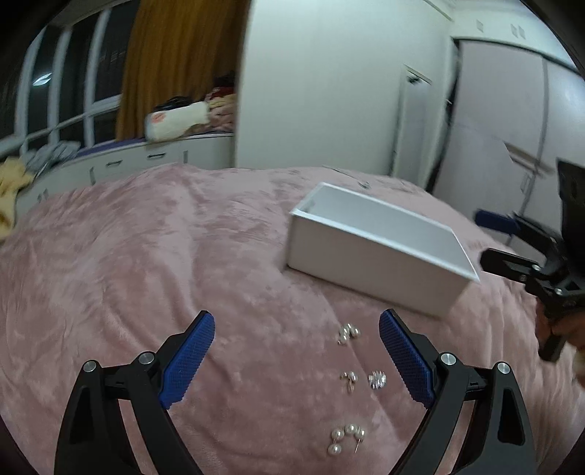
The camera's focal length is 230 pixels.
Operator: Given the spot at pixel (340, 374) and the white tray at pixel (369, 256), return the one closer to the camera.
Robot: The spot at pixel (340, 374)
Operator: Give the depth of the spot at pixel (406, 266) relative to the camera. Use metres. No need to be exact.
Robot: 0.27 metres
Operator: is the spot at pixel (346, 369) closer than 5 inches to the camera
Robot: No
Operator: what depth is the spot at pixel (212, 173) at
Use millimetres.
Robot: 665 millimetres
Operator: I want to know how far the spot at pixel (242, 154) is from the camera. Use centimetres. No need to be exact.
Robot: 118 centimetres
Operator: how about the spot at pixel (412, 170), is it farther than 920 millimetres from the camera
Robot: Yes
